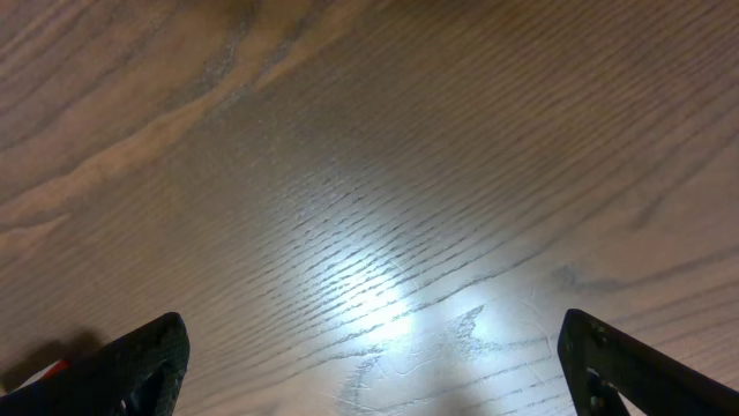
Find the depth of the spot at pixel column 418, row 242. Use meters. 0.224m
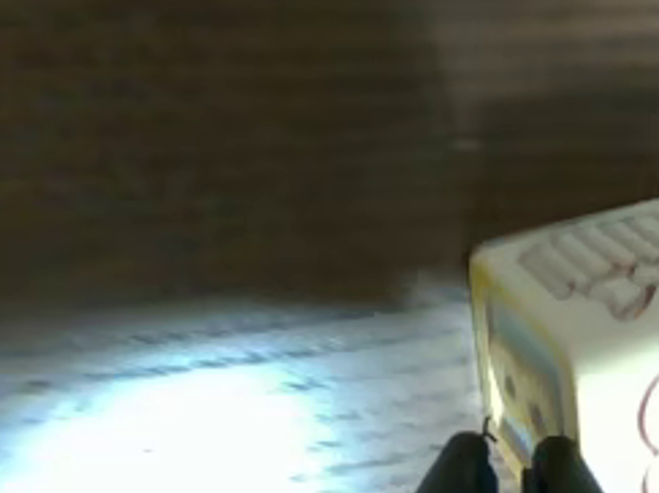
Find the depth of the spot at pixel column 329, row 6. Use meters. 0.098m
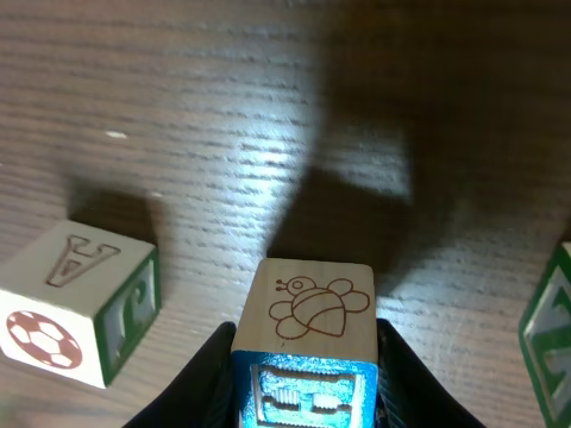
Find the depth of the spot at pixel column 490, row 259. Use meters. 0.089m
